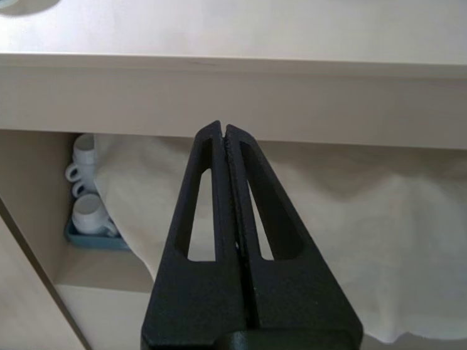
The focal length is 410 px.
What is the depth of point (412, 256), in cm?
64.5
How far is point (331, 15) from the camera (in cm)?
40.7
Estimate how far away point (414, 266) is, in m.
0.651
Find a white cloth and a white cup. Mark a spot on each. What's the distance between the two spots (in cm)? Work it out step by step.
White cloth: at (412, 216), depth ≈ 62.4 cm
White cup: at (91, 216), depth ≈ 76.1 cm
Difference in the image plane ≈ 52.3 cm
Depth difference = 76.1 - 62.4 = 13.7 cm
Straight-line distance = √(difference in the image plane² + depth difference²) = √(52.3² + 13.7²) = 54.1 cm
